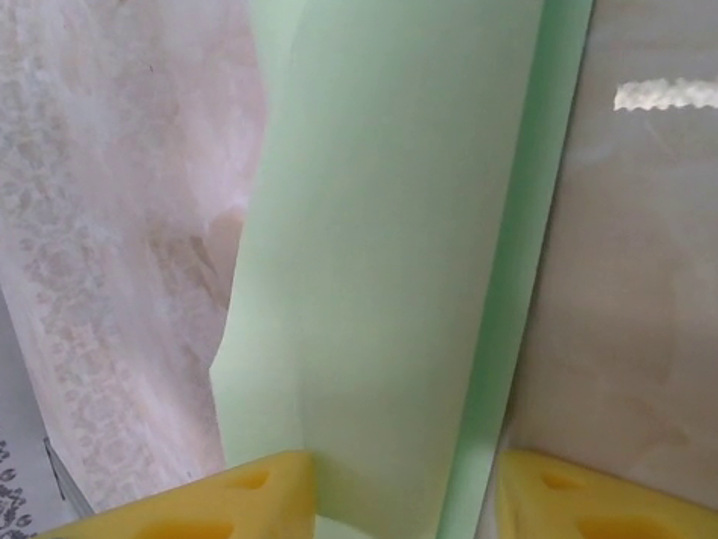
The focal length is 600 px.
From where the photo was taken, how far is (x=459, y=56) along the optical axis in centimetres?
7.0

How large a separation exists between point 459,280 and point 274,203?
33 mm

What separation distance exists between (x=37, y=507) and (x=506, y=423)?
0.705m

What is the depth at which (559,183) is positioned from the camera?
7.2cm

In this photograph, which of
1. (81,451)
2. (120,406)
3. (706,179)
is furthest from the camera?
(81,451)

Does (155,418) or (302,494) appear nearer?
(302,494)

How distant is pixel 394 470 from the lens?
0.329 ft

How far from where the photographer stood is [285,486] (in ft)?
0.256

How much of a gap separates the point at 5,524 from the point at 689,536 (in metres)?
0.740

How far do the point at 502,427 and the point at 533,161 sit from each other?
4.4 cm

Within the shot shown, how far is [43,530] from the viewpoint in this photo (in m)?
0.662

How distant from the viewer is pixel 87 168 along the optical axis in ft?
0.762

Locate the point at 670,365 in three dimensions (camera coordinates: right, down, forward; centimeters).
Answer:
(3.6, 1.1, 6.7)

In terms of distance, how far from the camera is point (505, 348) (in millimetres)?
84

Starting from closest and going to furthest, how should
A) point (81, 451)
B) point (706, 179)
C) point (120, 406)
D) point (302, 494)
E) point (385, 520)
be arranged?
point (706, 179) → point (302, 494) → point (385, 520) → point (120, 406) → point (81, 451)

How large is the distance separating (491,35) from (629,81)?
17 millimetres

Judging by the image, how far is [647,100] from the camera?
0.060 metres

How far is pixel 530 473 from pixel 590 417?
0.011 m

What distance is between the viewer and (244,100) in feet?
0.412

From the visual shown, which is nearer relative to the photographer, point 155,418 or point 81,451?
point 155,418

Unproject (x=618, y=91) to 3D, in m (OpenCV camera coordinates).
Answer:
(0.028, -0.020, 0.063)

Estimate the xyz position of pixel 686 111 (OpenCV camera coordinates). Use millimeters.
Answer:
(33, -16, 58)

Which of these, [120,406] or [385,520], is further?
[120,406]
